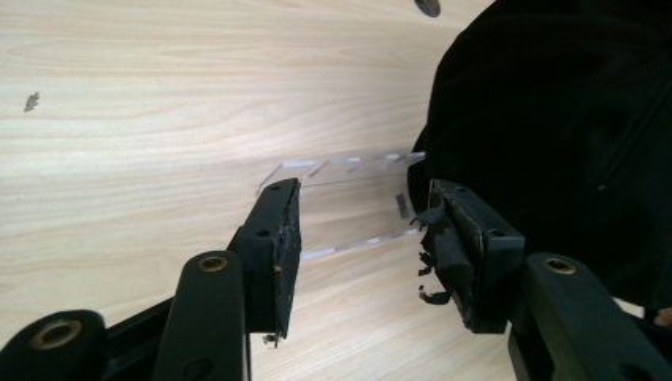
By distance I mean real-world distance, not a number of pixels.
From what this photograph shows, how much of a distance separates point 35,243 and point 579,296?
11.32 inches

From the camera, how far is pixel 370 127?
0.372 metres

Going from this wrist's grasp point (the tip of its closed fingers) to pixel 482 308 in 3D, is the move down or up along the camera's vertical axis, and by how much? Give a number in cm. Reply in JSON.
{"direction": "down", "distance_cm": 1.9}

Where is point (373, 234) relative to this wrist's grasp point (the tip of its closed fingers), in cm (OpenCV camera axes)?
(2.7, 3.5, 22.5)

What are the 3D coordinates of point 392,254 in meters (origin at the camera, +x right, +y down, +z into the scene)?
(0.056, 0.064, 0.343)

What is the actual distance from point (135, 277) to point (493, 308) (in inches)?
9.61

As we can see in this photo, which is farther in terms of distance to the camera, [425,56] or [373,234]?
[425,56]

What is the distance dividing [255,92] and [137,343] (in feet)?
0.936

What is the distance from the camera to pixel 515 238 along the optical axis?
0.240 feet

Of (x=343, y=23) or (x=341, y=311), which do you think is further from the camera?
(x=343, y=23)

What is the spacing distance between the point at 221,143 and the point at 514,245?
0.264 metres

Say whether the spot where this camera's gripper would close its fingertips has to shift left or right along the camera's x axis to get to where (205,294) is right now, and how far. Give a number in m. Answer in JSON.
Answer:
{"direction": "left", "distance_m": 0.033}

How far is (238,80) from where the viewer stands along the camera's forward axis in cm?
31.4

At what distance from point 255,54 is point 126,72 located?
0.372ft

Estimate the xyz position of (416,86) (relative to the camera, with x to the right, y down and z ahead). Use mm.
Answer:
(98, -128, 422)

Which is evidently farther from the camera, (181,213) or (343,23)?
(343,23)

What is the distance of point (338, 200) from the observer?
33.0 cm

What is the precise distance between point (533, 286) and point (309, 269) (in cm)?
24.8

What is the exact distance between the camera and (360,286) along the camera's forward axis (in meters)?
0.318

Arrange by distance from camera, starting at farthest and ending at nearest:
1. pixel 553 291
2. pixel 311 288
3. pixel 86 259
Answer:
pixel 311 288
pixel 86 259
pixel 553 291

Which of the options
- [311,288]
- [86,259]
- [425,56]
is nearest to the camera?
[86,259]

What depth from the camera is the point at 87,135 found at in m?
0.250

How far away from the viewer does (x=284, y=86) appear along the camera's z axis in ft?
1.101

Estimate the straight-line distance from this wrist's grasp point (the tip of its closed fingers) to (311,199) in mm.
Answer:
207

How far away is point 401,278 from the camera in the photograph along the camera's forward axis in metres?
0.341

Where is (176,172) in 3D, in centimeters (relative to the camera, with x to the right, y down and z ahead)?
(-12.6, -1.5, 27.1)

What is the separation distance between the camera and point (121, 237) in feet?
0.798
